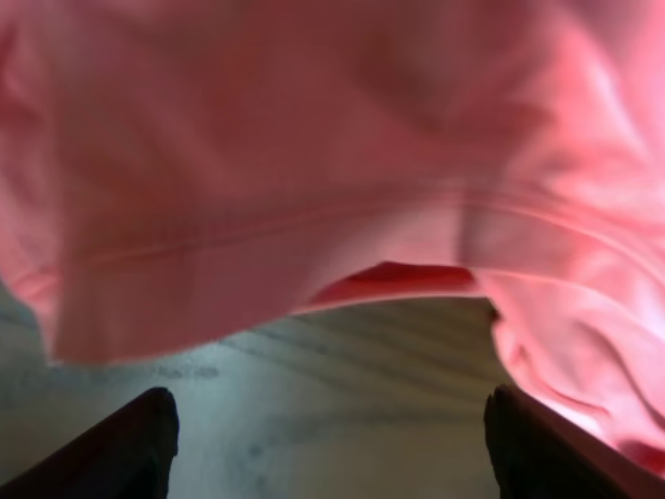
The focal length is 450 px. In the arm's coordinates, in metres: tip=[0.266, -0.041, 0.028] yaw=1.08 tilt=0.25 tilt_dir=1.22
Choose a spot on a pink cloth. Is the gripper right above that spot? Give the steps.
Pink cloth: at (223, 151)
Spot straight below the gripper: (296, 313)
Gap right in the image ~ -0.016 m
Gap up in the image ~ 0.047 m
Image right, in the arm's axes = (cos(yaw), sin(yaw)) = (cos(1.08), sin(1.08)) = (0.471, 0.882)
Image up, in the arm's axes = (-sin(yaw), cos(yaw)) = (-0.882, 0.471)
Move = gap right * image right + gap up * image up = -0.016 * (0.471, 0.882) + 0.047 * (-0.882, 0.471) = (-0.049, 0.008) m
Goal = tip + move = (0.266, -0.041) + (-0.049, 0.008) = (0.217, -0.033) m
Length of the move = sqrt((-0.049)**2 + 0.008**2) = 0.050 m
Lined up (within 0.02 m)? 0.050 >= 0.02, so no
